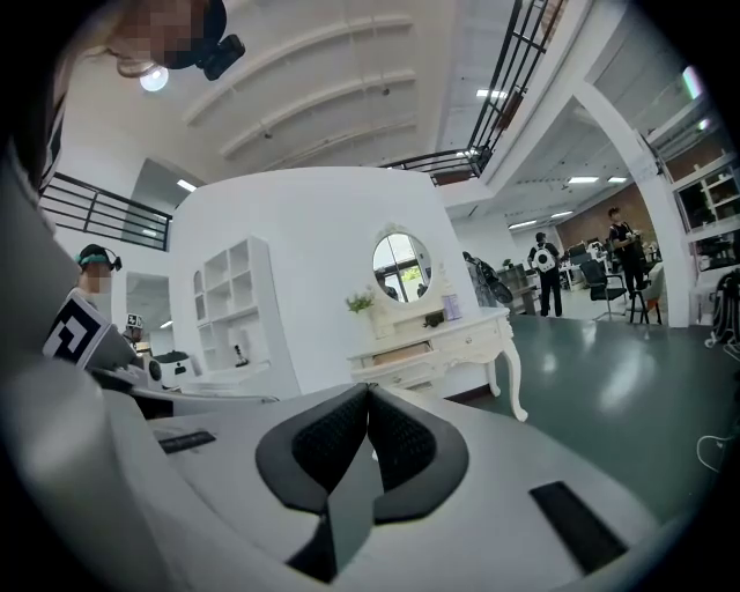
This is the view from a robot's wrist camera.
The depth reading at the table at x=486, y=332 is 0.8 meters.
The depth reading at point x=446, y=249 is 1.3 meters.
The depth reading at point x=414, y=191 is 1.4 meters.
